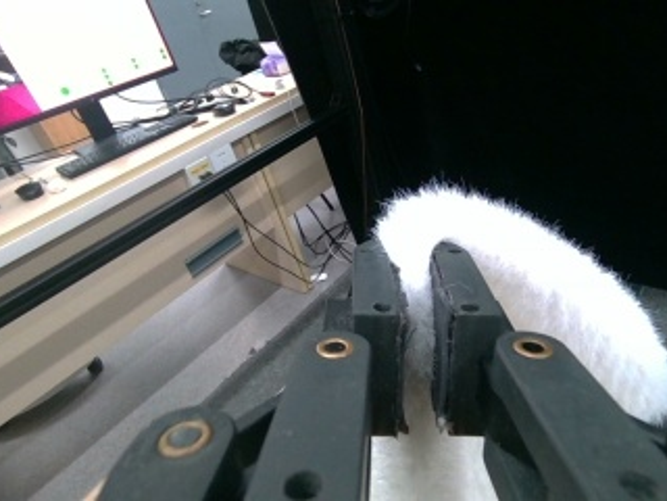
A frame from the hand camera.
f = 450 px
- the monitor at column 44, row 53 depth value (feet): 4.5
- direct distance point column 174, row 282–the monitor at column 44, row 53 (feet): 2.5
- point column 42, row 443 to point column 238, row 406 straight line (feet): 2.2
